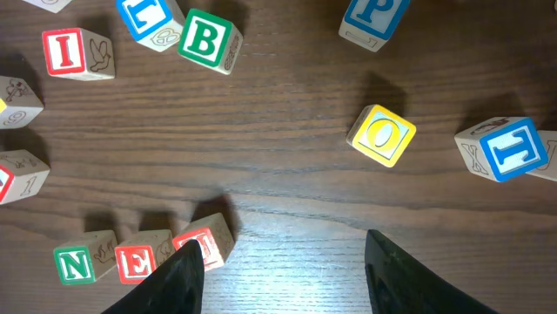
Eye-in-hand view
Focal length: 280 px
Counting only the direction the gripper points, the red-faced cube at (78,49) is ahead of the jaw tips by 0.129 m.
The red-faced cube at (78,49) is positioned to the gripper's left.
